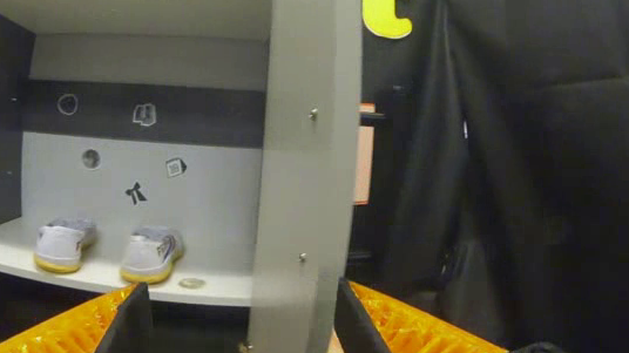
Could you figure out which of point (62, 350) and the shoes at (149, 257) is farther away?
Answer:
shoes at (149, 257)
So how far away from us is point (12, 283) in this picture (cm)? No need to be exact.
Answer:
52
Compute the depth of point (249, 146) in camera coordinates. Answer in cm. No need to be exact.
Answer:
70
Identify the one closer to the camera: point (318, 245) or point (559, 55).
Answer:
point (318, 245)
